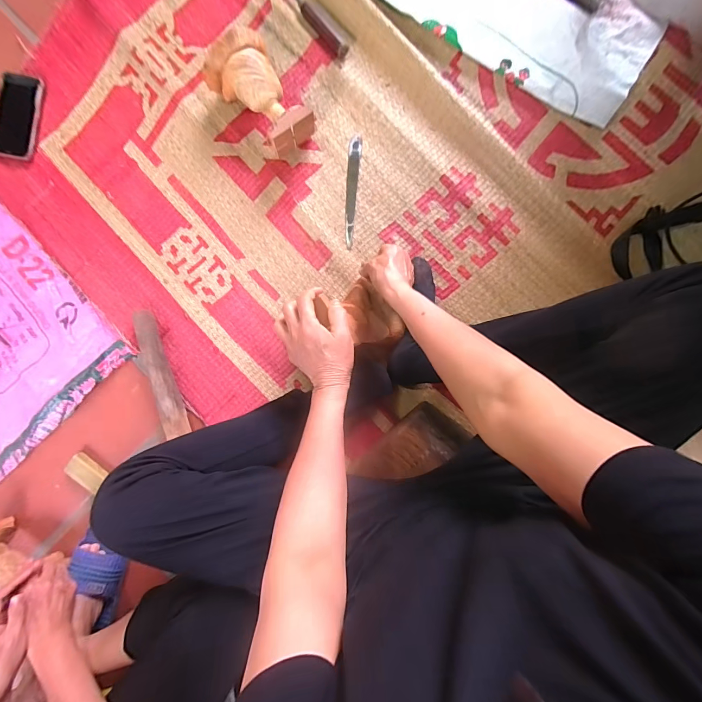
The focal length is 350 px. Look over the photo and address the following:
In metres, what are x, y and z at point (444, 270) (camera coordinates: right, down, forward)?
(0.166, -0.142, 0.618)

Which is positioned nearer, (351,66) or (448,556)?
(448,556)

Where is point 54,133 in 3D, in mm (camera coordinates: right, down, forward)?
(-528, -388, 620)

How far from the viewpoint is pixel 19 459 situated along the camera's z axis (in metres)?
0.666

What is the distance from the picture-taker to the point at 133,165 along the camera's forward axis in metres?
0.625

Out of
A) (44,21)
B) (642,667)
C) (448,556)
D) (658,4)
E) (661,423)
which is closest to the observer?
(642,667)

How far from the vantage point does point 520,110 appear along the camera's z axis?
0.588 metres

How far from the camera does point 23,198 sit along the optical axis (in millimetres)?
632

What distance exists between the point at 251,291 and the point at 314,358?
0.893ft

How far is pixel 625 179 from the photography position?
1.941 feet

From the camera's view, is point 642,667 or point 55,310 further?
point 55,310

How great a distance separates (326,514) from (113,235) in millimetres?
615

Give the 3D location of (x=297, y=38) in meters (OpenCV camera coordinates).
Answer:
(-0.092, -0.534, 0.594)

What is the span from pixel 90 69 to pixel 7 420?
25.96 inches

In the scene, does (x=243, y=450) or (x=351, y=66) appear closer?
(x=243, y=450)

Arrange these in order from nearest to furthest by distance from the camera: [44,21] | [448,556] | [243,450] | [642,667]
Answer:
[642,667], [448,556], [243,450], [44,21]

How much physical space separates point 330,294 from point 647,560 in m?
0.535

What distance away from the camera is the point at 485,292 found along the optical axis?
616 mm

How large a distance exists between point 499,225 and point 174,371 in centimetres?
64.1

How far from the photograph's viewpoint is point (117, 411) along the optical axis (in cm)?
66.2

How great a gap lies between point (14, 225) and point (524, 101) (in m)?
0.928

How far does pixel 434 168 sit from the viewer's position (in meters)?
0.601

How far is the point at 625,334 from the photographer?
0.368 meters
